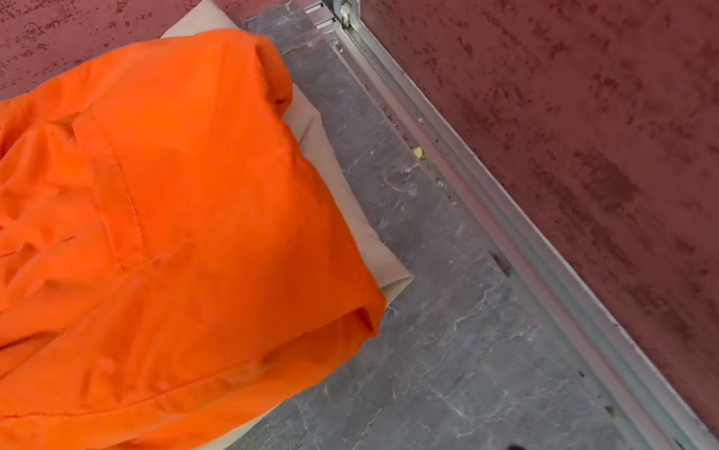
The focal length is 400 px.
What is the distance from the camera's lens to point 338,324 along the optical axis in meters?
0.198

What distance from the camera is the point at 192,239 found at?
210 millimetres

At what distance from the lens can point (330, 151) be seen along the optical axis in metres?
0.299

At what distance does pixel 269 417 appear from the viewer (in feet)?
0.764

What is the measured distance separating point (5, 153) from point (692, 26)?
1.252 ft

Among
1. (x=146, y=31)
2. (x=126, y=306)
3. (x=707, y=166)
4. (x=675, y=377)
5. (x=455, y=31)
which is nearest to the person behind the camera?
(x=126, y=306)

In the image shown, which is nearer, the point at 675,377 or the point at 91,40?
the point at 675,377

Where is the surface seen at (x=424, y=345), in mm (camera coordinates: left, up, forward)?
(-38, -70, 254)

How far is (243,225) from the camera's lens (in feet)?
0.623

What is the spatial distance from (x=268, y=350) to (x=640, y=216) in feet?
0.741

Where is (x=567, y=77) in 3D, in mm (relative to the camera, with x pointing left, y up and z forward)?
(-121, 82, 268)

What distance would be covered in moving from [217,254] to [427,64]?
28.6 cm

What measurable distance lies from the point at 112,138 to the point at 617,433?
33.0 cm

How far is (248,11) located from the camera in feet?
1.428

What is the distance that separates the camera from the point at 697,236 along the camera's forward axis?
237mm

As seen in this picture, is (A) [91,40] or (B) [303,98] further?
(A) [91,40]

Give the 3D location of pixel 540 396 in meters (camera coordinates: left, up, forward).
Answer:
(-0.099, -0.091, 0.241)

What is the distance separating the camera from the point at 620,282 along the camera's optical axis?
29.3 cm

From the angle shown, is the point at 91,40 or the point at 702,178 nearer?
the point at 702,178

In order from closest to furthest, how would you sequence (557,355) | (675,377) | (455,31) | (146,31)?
(557,355)
(675,377)
(455,31)
(146,31)

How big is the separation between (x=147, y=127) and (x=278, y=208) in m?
0.119

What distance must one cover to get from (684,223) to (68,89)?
386 mm

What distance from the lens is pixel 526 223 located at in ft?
1.131
